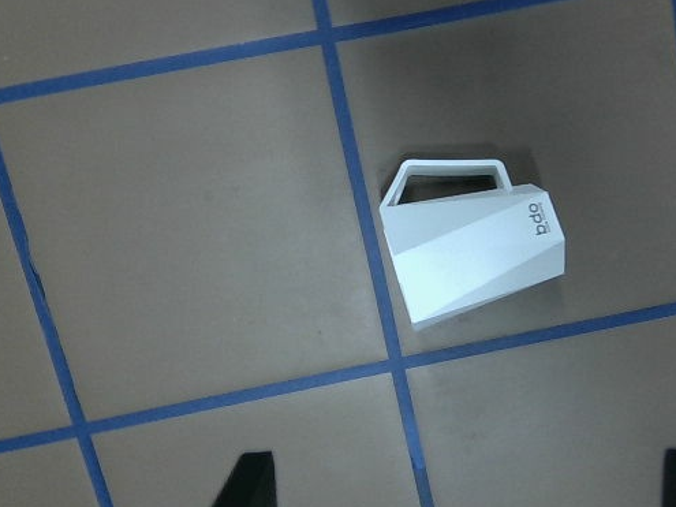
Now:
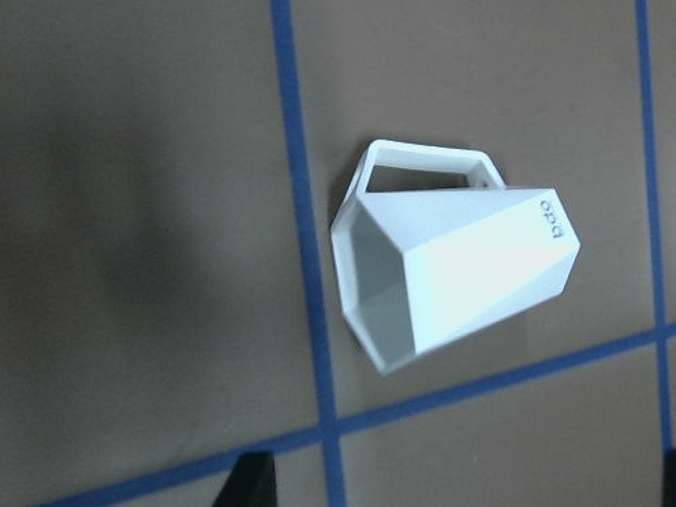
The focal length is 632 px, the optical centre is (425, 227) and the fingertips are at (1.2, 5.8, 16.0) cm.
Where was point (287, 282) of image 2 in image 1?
[356, 265]
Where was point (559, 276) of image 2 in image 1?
[547, 264]
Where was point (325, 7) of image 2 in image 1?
[367, 63]
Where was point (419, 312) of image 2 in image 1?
[410, 296]
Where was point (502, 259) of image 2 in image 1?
[484, 254]
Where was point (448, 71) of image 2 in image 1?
[473, 92]
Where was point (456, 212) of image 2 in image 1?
[450, 219]
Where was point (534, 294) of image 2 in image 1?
[521, 279]
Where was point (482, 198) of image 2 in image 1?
[478, 205]
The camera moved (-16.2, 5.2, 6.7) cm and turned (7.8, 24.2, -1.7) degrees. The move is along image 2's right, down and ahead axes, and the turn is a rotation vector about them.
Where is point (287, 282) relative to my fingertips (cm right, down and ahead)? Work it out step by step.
Match in image 1: (356, 265)
Lens distortion: small
With the camera's turn undone = (356, 265) rotated by (-7.8, -24.2, 1.7) degrees = (46, 360)
Disparity in x = 46 - 287 = -241 px
Pixels from centre = 46 - 425 = -379 px
Depth = (focal length × move right - pixels from centre × move ahead) / disparity = (632 × (-16.2) - (-379) × 6.7) / (-241) = (-10238.4 - (-2539.3)) / (-241) = -7699.1 / (-241) = 31.9 cm
Right of the camera = (x - centre x) × depth / focal length = (287 - 425) × 31.9 / 632 = -7.0 cm
Down from the camera = (y - centre y) × depth / focal length = (282 - 227) × 31.9 / 632 = 2.8 cm
From the fingertips = (right, down, depth) - fingertips = (-7.0, 2.8, 31.9) - (1.2, 5.8, 16.0) = (-8.2, -3.0, 15.9) cm
Between the fingers? no
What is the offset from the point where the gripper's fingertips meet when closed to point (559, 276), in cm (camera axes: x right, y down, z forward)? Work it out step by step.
Match in image 1: (547, 264)
Lens distortion: small
With the camera's turn undone = (547, 264) rotated by (-7.8, -24.2, 1.7) degrees = (273, 353)
Disparity in x = 273 - 559 = -286 px
Pixels from centre = 273 - 425 = -152 px
Depth = (focal length × move right - pixels from centre × move ahead) / disparity = (632 × (-16.2) - (-152) × 6.7) / (-286) = (-10238.4 - (-1018.4)) / (-286) = -9220 / (-286) = 32.2 cm
Right of the camera = (x - centre x) × depth / focal length = (559 - 425) × 32.2 / 632 = 6.8 cm
Down from the camera = (y - centre y) × depth / focal length = (276 - 227) × 32.2 / 632 = 2.5 cm
From the fingertips = (right, down, depth) - fingertips = (6.8, 2.5, 32.2) - (1.2, 5.8, 16.0) = (5.6, -3.3, 16.2) cm
Between the fingers? no
